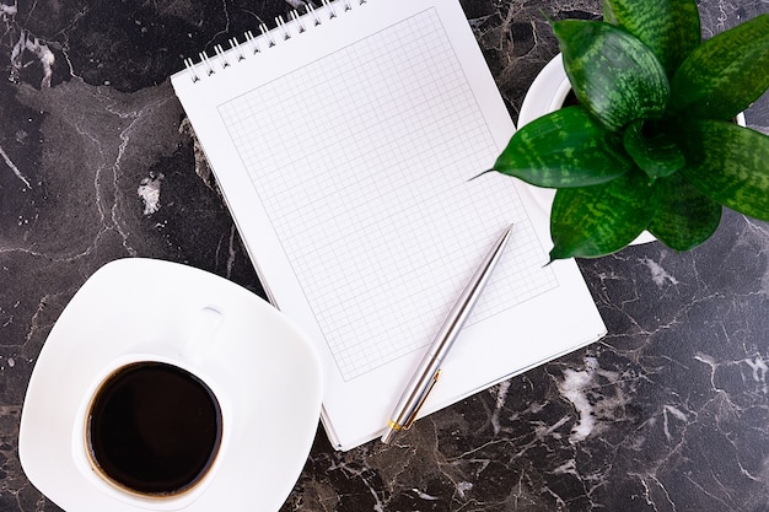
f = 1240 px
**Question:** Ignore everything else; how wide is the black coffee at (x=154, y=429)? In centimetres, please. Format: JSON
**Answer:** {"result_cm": 7.1}

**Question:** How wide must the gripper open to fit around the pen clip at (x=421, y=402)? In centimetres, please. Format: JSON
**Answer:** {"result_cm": 0.3}

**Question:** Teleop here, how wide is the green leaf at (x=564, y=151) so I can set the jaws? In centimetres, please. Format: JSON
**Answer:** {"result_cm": 3.4}

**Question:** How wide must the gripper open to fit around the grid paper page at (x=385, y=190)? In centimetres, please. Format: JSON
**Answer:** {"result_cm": 13.1}

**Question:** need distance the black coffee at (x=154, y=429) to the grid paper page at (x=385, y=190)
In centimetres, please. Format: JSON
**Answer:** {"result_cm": 18.2}

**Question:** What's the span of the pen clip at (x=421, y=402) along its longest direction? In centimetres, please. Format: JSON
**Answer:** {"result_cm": 3.9}

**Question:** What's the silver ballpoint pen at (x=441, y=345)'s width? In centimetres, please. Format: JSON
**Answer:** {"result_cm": 0.9}

